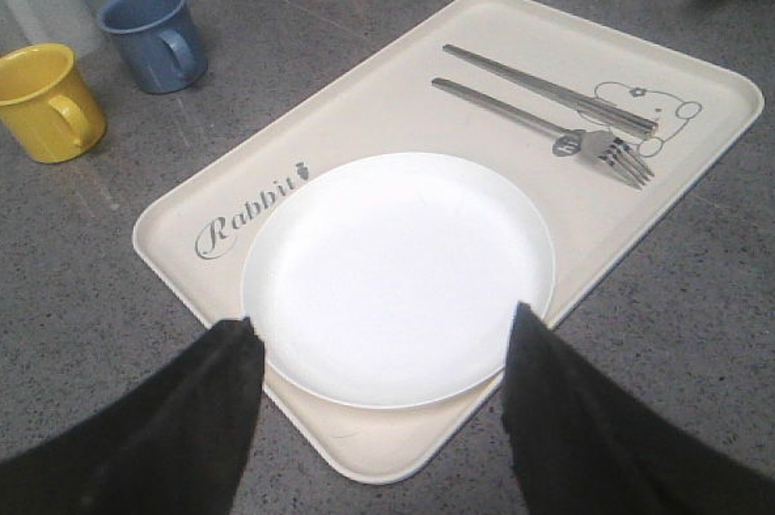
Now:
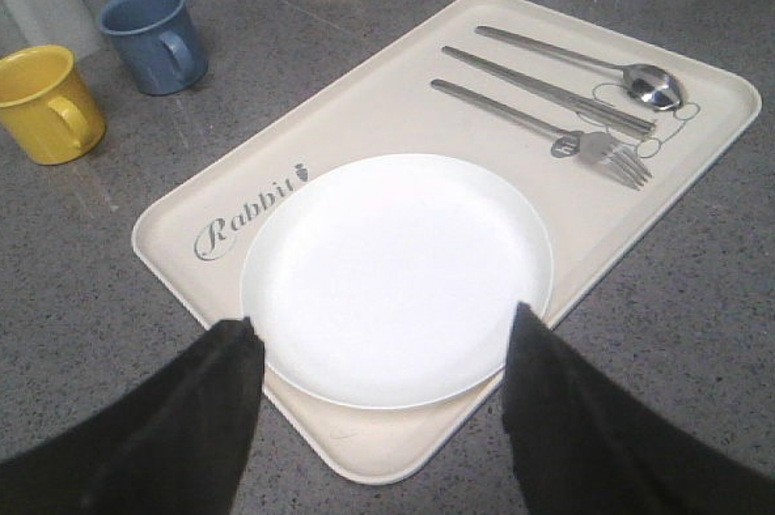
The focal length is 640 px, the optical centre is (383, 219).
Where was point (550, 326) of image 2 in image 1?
[551, 325]
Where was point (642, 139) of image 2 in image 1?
[644, 138]
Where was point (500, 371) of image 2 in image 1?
[501, 372]
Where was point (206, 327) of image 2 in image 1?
[206, 326]
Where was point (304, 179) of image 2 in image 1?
[305, 178]
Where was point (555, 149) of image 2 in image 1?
[557, 148]
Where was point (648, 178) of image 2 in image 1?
[650, 177]
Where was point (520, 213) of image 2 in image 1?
[521, 212]
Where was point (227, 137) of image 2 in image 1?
[227, 136]
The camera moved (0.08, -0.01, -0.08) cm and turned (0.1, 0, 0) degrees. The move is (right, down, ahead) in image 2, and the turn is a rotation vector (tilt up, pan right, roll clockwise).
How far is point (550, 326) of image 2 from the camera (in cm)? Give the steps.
Same point in image 1: (551, 325)
Lens distortion: small
Without the rotation = (551, 325) rotated by (-0.1, 0, 0) degrees = (551, 326)
Disparity in x = 551 - 550 = 1 px, too small to triangulate
Depth by eye ~ 34.6 cm
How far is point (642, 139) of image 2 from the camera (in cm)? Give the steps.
Same point in image 1: (644, 138)
Lens distortion: small
Without the rotation = (644, 138) rotated by (-0.1, 0, 0) degrees = (644, 139)
Disparity in x = 644 - 642 = 2 px, too small to triangulate
Depth by eye ~ 44.0 cm
